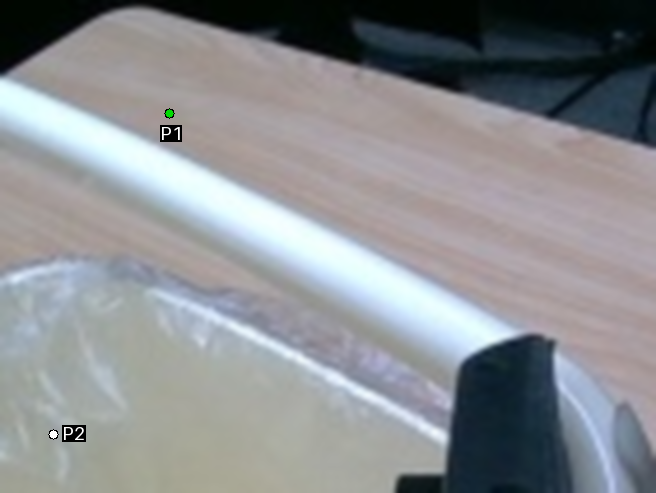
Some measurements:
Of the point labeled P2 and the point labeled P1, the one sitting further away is the point labeled P1.
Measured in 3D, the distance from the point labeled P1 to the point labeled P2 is 0.362 m.
